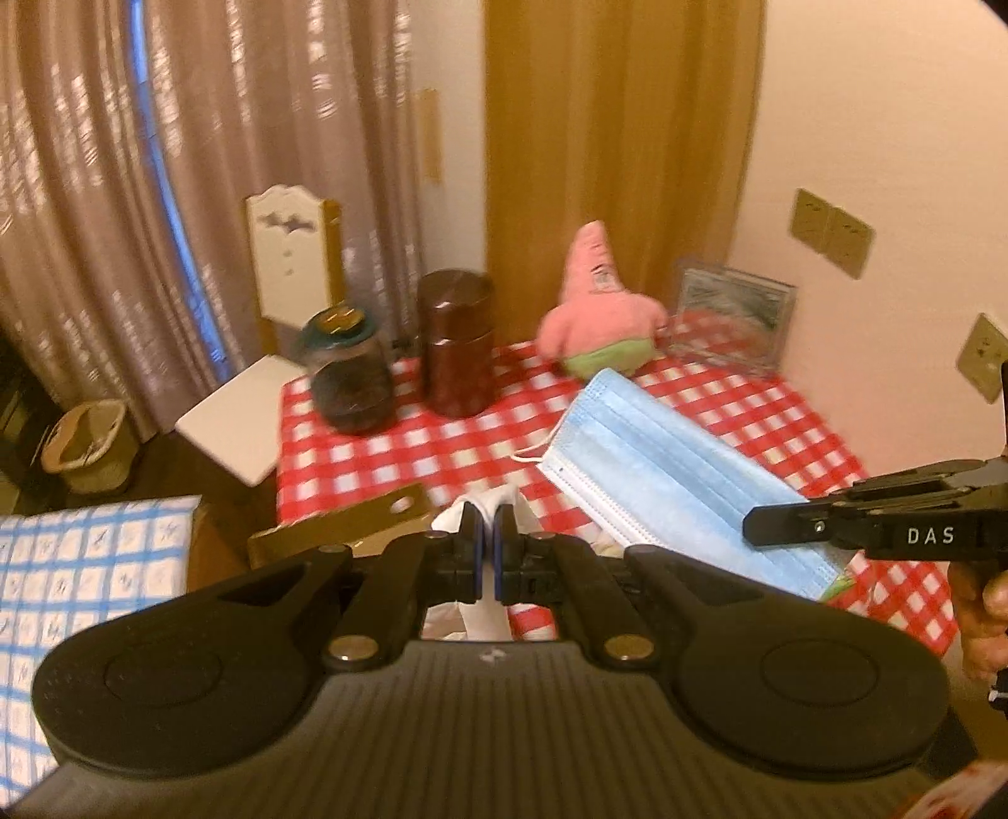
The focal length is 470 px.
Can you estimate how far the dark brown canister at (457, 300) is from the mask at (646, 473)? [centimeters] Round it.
Roughly 41 cm

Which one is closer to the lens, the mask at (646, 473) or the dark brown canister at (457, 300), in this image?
The mask

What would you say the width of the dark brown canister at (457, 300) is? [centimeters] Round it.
Roughly 10 cm

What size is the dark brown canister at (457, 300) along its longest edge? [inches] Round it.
Roughly 8 in

